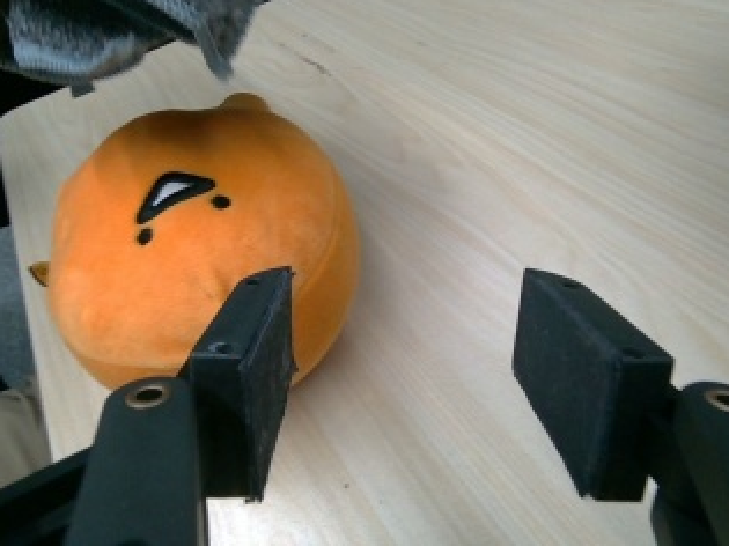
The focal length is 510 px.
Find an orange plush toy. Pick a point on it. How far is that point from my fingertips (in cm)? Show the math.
Where the fingertips would meet: pixel (396, 297), depth ≈ 11.2 cm
Orange plush toy: pixel (204, 202), depth ≈ 16.3 cm
Forward = object depth - fingertip depth = 16.3 - 11.2 = 5.1 cm
Right of the fingertips ≈ -5.8 cm
Down from the fingertips ≈ -2.8 cm
Total distance = √(forward² + right² + down²) = √(5.1² + (-5.8)² + (-2.8)²) = 8.2 cm
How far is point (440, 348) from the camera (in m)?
0.223
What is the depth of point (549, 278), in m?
0.097
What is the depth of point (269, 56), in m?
0.461
